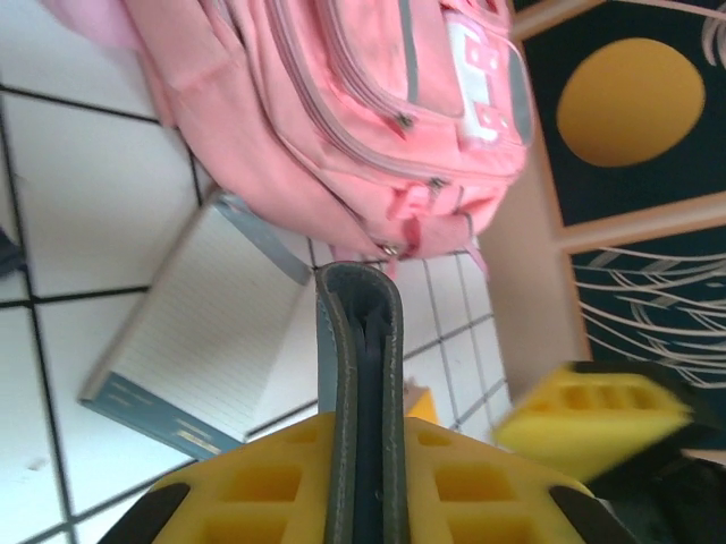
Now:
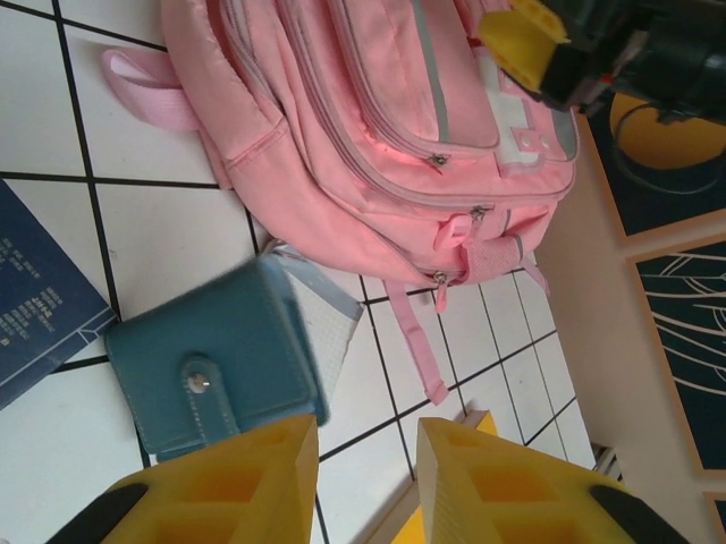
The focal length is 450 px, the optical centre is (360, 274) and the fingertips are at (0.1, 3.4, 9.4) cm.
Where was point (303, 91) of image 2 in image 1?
[266, 20]
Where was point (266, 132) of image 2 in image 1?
[219, 60]
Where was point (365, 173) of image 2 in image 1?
[327, 125]
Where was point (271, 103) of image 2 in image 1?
[228, 28]
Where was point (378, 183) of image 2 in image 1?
[339, 137]
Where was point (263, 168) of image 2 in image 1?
[213, 103]
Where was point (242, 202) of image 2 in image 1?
[185, 142]
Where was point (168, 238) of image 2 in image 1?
[94, 172]
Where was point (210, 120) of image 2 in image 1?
[154, 39]
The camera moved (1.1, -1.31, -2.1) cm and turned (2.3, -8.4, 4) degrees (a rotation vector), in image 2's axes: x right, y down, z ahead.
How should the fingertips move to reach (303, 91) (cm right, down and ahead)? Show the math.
Match in image 1: (266, 20)
Lens distortion: small
Without the rotation = (266, 20) rotated by (-2.3, 8.4, -4) degrees = (318, 53)
Shift in y = 53 - 91 = -38 px
Pixels from centre = 53 - 274 = -221 px
Depth = (focal length * move down - pixels from centre * move ahead) / shift = (450 * (-1.31) - (-221) * (-2.1)) / (-38) = (-589.5 - 464.1) / (-38) = -1053.6 / (-38) = 27.7 cm
Right of the camera = (x - centre x) * depth / focal length = (303 - 360) * 27.7 / 450 = -3.5 cm
Down from the camera = (y - centre y) * depth / focal length = (91 - 274) * 27.7 / 450 = -11.3 cm
From the fingertips = (right, down, depth) - fingertips = (-3.5, -11.3, 27.7) - (0.1, 3.4, 9.4) = (-3.6, -14.7, 18.3) cm
Between the fingers? no
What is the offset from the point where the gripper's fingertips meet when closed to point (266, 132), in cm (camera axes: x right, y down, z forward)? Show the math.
Match in image 1: (219, 60)
Lens distortion: small
Without the rotation = (219, 60) rotated by (-2.3, 8.4, -4) degrees = (277, 96)
Shift in y = 96 - 132 = -36 px
Pixels from centre = 96 - 274 = -178 px
Depth = (focal length * move down - pixels from centre * move ahead) / shift = (450 * (-1.31) - (-178) * (-2.1)) / (-36) = (-589.5 - 373.8) / (-36) = -963.3 / (-36) = 26.8 cm
Right of the camera = (x - centre x) * depth / focal length = (266 - 360) * 26.8 / 450 = -5.6 cm
Down from the camera = (y - centre y) * depth / focal length = (132 - 274) * 26.8 / 450 = -8.5 cm
From the fingertips = (right, down, depth) - fingertips = (-5.6, -8.5, 26.8) - (0.1, 3.4, 9.4) = (-5.7, -11.9, 17.4) cm
Between the fingers? no
